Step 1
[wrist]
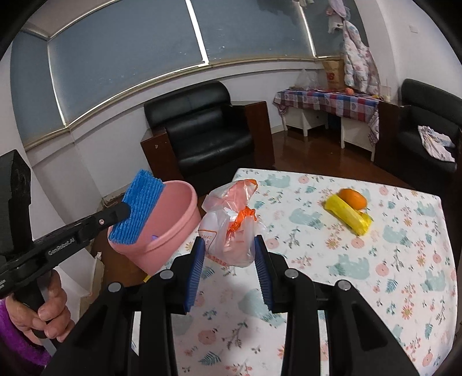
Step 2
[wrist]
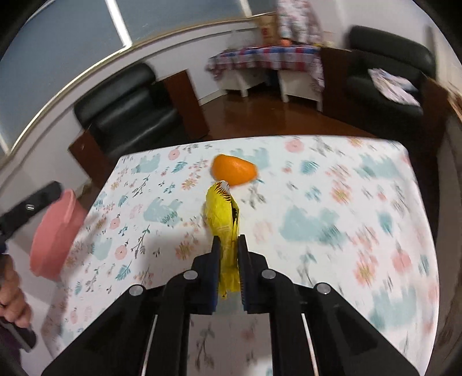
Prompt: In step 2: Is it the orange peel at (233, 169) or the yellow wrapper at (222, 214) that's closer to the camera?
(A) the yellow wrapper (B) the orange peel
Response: (A)

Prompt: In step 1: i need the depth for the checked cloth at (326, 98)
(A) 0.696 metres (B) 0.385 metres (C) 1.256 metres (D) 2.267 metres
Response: (C)

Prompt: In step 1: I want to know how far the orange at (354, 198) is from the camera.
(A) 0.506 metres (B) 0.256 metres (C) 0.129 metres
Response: (B)

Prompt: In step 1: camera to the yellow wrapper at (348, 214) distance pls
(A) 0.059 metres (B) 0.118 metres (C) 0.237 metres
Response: (C)

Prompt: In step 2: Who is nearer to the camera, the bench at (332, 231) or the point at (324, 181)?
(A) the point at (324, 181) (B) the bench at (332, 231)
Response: (B)

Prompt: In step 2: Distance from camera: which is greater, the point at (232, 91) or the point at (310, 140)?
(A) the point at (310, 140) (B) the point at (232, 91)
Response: (B)

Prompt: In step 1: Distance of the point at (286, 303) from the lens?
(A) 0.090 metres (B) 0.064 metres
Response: (B)

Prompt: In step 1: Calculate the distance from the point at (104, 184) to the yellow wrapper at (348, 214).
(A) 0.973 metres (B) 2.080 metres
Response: (B)

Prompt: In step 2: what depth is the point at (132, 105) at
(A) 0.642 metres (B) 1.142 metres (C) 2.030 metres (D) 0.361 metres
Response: (B)

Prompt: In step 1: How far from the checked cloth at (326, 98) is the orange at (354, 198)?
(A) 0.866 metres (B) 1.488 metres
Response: (B)

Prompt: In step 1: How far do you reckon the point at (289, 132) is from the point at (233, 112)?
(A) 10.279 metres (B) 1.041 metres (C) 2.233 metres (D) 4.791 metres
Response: (B)

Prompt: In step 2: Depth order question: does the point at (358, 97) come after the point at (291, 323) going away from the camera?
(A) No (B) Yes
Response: (B)

